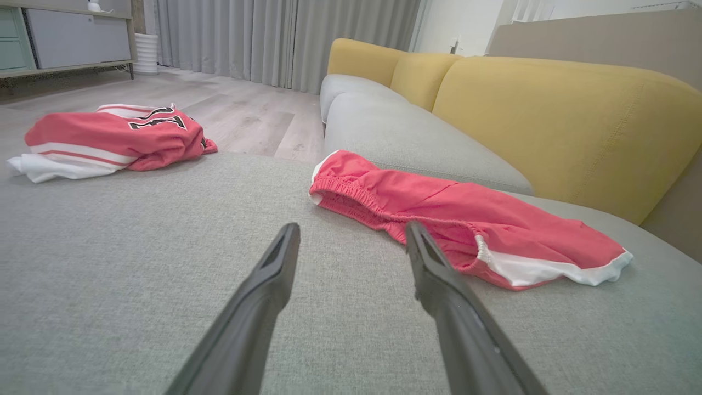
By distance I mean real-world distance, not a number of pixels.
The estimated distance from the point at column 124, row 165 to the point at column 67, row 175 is 5.3 cm.
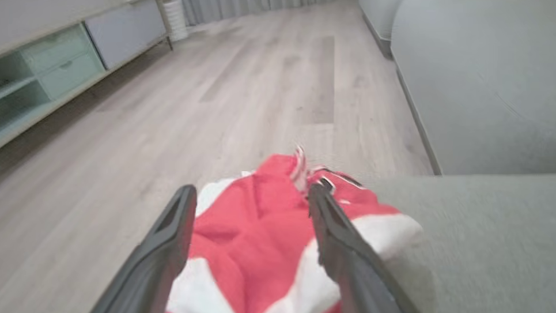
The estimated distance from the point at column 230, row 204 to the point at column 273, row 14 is 338.8 cm.
